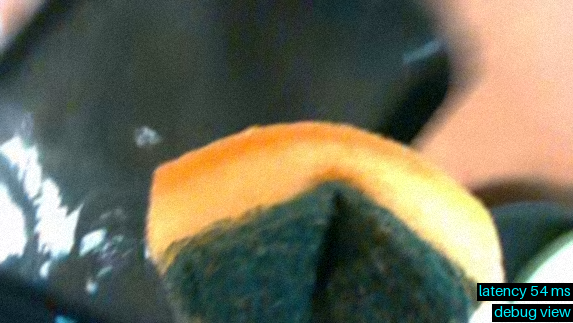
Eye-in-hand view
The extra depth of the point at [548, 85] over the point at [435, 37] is 4.5 cm.
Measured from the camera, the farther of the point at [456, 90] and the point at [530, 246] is the point at [530, 246].
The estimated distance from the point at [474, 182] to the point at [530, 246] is 8.8 cm.
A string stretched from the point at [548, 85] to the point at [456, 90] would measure 8.9 cm.
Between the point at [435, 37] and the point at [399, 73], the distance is 3.5 cm.
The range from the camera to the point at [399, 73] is 28.8 cm.
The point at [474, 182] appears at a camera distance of 33.7 cm.
